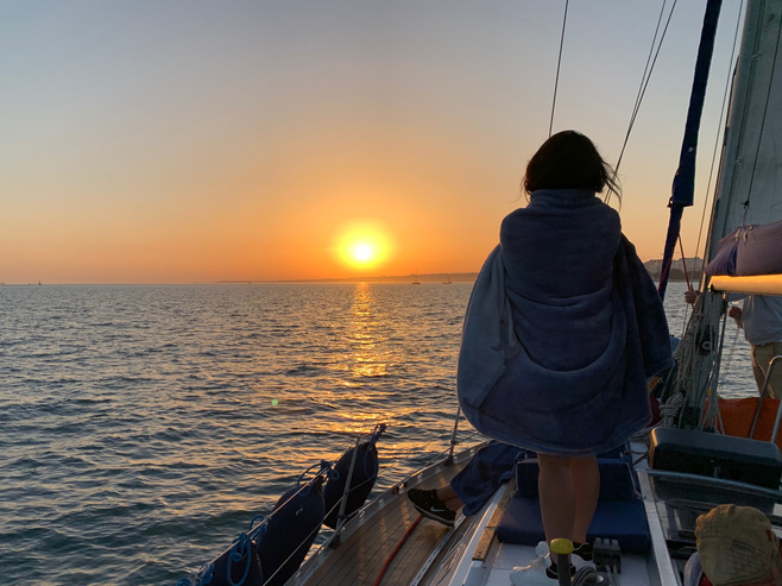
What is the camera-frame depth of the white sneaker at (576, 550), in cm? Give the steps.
Opposite edges: (536, 545), (593, 554)
Physical size parallel to the image plane ≈ 24.4 cm
Apparent size = √((593 - 536)² + (554 - 545)²) = 58 px
Focal length ≈ 620 px
Depth = focal length · physical size / apparent size = 620 · 24.4 / 58 = 260.8 cm
